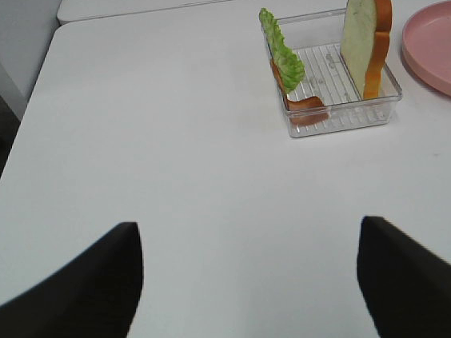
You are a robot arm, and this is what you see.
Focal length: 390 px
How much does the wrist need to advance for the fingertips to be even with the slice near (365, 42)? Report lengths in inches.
The slice near (365, 42) is 14.8 inches ahead.
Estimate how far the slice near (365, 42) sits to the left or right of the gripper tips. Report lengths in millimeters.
From here, 144 millimeters right.
